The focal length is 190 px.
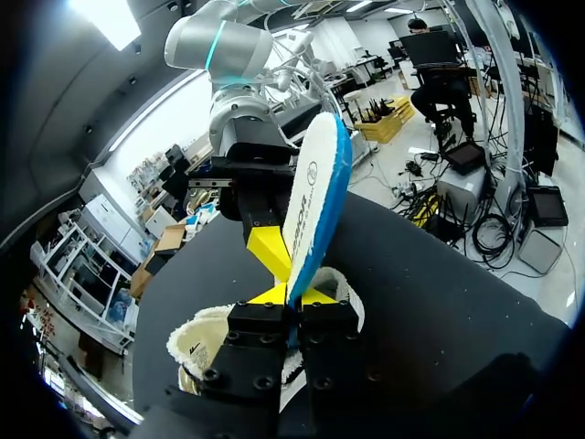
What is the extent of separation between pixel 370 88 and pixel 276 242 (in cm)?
565.8

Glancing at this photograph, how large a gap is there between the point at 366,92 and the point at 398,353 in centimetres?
520.3

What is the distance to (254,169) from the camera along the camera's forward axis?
0.164 m

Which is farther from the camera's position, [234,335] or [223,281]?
[223,281]

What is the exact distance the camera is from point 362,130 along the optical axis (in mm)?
1923

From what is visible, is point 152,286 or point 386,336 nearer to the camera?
point 386,336

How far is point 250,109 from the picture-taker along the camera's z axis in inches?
8.40

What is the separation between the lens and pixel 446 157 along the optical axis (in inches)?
29.81

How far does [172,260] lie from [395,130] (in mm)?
2323

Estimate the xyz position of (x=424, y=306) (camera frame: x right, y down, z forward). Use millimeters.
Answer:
(121, 86, 135)

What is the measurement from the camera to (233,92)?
9.14 inches

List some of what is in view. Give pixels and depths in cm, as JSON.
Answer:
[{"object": "insole", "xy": [316, 201], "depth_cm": 8.1}]

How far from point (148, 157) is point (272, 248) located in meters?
4.946

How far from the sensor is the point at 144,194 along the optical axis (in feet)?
12.069

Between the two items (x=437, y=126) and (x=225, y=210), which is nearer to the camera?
(x=225, y=210)

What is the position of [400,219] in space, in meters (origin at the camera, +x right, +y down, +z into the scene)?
(0.136, 0.007, 0.221)

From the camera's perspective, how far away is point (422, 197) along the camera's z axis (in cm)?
110.1

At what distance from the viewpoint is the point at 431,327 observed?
0.116 metres
